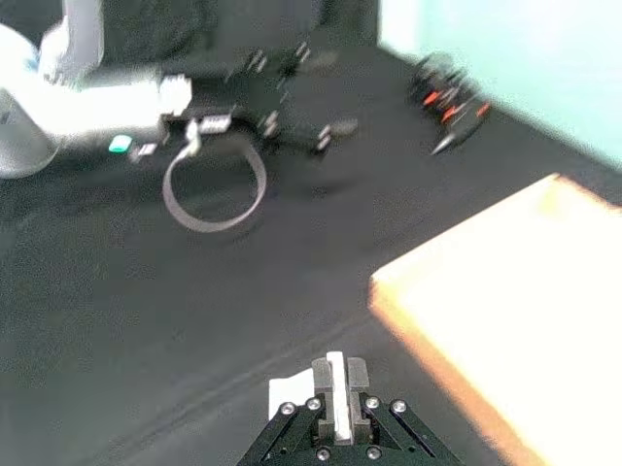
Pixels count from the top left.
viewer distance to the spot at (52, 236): 37.0cm
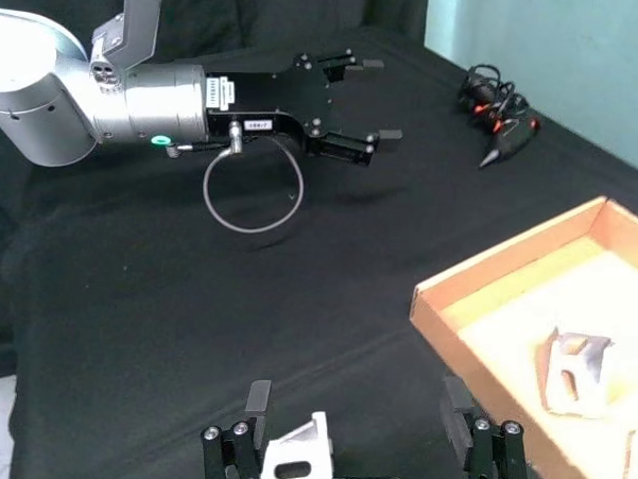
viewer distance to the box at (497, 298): 32.5cm
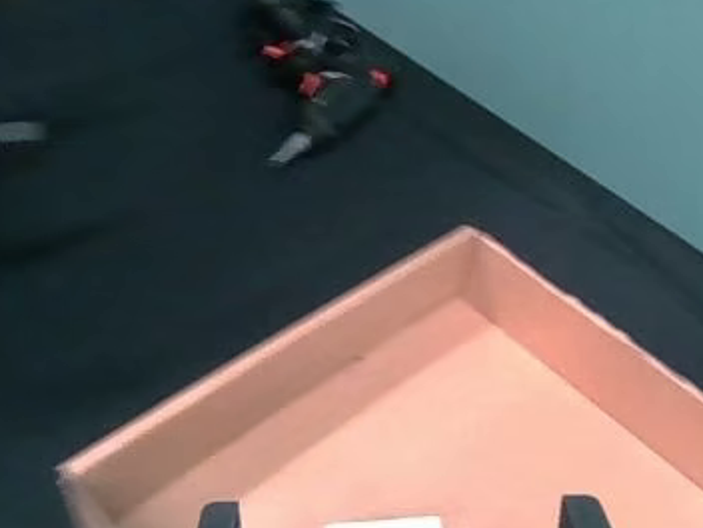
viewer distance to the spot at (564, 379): 34.9cm
